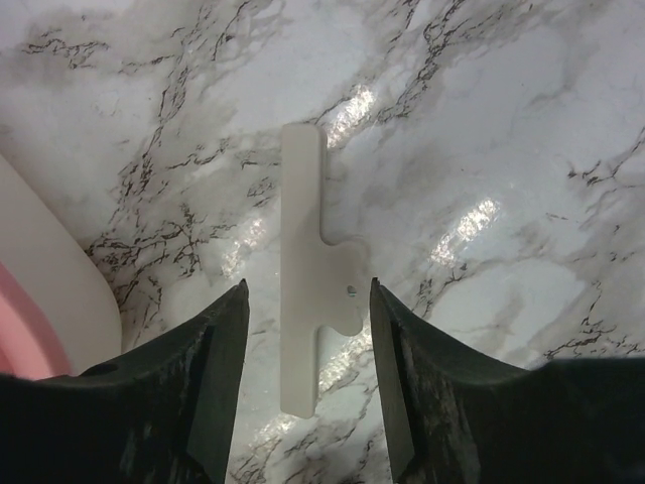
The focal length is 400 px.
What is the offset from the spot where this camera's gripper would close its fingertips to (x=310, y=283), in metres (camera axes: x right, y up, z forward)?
(-0.001, 0.000, 0.048)

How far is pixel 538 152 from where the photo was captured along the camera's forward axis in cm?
18.4

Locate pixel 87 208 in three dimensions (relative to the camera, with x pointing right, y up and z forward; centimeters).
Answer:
(-12.3, 1.8, 20.2)

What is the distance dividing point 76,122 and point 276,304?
0.442 feet

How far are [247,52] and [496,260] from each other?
156 mm

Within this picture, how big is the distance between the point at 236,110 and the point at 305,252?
76 millimetres

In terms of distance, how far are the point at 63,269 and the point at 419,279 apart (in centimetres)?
16.1

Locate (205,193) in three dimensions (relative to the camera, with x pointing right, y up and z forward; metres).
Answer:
(-0.060, 0.025, 0.197)

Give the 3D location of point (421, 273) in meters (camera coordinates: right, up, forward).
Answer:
(0.048, -0.015, 0.199)

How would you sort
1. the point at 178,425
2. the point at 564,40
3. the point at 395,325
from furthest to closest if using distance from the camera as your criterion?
the point at 564,40
the point at 395,325
the point at 178,425

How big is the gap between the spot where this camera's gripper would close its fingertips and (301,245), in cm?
5.0

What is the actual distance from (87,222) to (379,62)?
0.167 meters

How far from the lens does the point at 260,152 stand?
192mm

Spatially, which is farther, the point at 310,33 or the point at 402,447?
the point at 310,33

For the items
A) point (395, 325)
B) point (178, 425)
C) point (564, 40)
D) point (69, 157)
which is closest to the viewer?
point (178, 425)

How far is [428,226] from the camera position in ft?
0.636

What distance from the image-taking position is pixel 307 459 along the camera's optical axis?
0.730 feet

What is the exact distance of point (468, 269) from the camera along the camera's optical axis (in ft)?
0.646

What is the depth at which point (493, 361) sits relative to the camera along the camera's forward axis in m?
0.080

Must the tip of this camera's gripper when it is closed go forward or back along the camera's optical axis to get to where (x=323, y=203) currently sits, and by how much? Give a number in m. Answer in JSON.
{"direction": "forward", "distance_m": 0.044}

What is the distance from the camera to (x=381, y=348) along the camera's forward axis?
126 mm

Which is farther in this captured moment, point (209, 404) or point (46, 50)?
point (46, 50)

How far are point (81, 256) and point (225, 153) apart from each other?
86 millimetres

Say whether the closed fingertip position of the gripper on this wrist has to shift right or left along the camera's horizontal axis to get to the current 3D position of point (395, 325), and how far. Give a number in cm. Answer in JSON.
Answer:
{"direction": "right", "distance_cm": 2.5}

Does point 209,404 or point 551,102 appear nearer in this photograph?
point 209,404

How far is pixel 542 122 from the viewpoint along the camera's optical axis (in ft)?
0.597

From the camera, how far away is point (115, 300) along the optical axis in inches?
8.12
